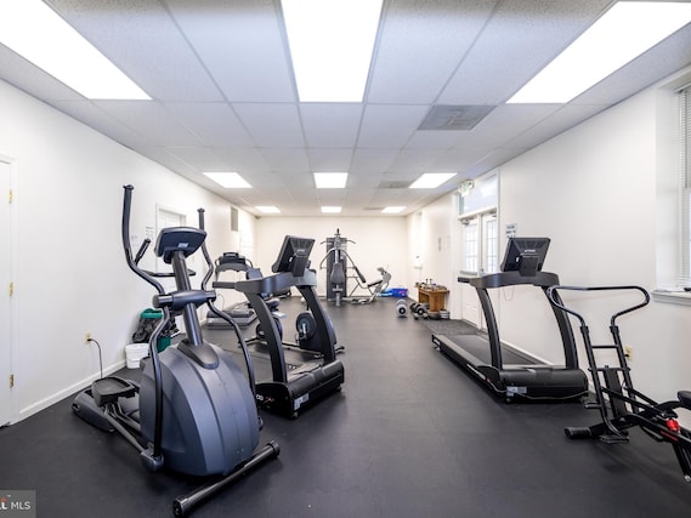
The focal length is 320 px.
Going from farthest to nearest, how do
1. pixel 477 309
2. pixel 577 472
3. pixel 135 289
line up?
pixel 477 309 > pixel 135 289 > pixel 577 472

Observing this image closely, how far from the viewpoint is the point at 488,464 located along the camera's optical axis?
2.10 meters

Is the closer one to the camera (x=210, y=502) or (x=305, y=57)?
(x=210, y=502)

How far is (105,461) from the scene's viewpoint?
207 centimetres

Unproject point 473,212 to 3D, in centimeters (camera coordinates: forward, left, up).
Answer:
(556, -218, 79)

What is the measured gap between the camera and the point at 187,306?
2.01m

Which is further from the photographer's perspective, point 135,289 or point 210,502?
point 135,289

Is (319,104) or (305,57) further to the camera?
(319,104)

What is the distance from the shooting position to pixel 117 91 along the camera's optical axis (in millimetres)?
2538

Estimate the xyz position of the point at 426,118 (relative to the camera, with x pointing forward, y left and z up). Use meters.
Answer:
(3.04, -0.76, 1.32)

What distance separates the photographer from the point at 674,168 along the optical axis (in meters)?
2.50

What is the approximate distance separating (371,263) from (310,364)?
21.5ft

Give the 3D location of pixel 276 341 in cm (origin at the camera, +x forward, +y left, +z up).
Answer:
(270, 59, -70)

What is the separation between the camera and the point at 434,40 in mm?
2001

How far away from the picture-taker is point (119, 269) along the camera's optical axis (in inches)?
141

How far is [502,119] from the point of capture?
10.2 feet

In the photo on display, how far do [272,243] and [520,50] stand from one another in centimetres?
823

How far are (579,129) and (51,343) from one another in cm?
525

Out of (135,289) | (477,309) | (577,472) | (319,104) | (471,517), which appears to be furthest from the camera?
(477,309)

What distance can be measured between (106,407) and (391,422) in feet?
7.29

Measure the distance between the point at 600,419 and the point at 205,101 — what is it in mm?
4152

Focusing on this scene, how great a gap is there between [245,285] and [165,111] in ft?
5.72

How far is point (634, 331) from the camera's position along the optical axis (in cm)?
268
